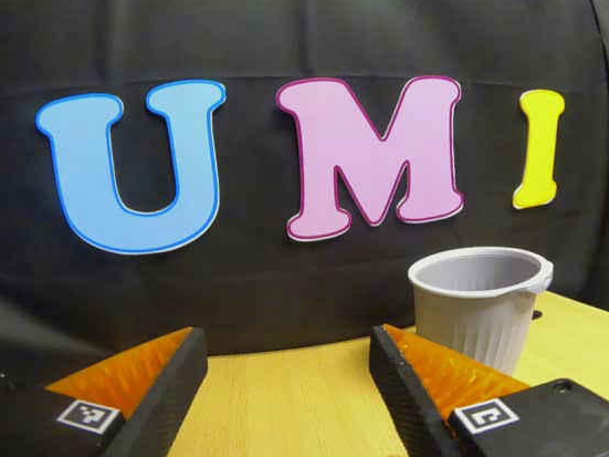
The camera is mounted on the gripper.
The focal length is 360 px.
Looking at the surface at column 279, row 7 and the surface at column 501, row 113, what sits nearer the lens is the surface at column 279, row 7.
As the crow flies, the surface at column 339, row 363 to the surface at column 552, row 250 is 25.0 inches.
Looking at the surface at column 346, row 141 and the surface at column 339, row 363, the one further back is the surface at column 339, row 363.
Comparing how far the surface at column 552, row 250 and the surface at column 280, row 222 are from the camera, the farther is the surface at column 552, row 250.
